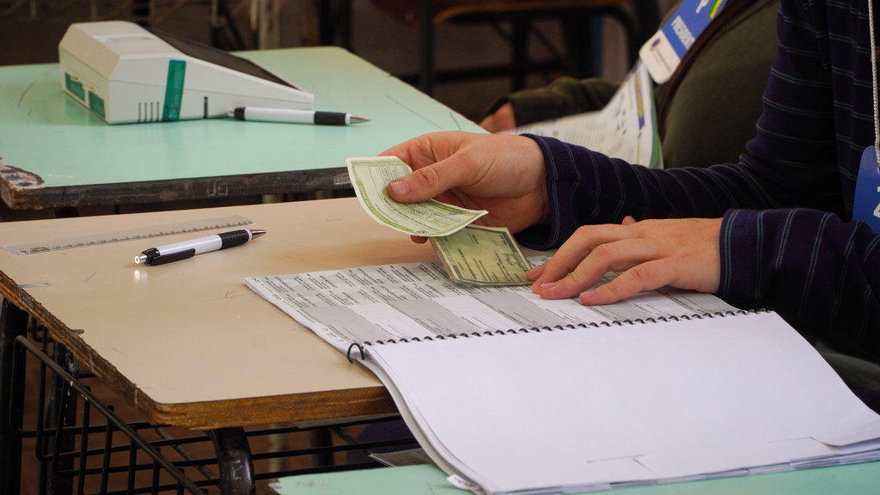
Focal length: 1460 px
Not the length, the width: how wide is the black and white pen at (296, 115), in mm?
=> roughly 12 mm
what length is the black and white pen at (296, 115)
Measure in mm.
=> roughly 140 mm
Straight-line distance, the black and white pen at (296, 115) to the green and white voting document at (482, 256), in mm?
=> roughly 473 mm
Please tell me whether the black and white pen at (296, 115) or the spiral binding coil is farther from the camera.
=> the black and white pen
